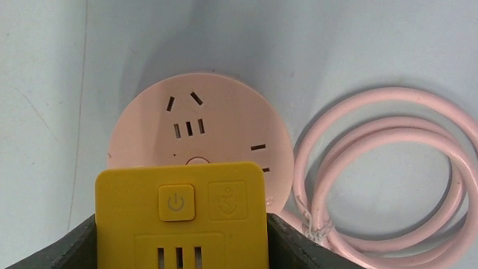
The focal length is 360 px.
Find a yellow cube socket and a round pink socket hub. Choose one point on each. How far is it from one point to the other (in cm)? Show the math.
Yellow cube socket: at (183, 268), depth ≈ 11.5 cm
Round pink socket hub: at (200, 119), depth ≈ 18.2 cm
Offset in the image plane ≈ 6.0 cm
Depth offset = 18.2 − 11.5 = 6.7 cm
Distance = √(offset in the image plane² + depth offset²) = √(6.0² + 6.7²) = 9.0 cm
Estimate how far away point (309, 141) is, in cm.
20.4
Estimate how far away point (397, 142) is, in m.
0.203
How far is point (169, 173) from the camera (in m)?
0.120
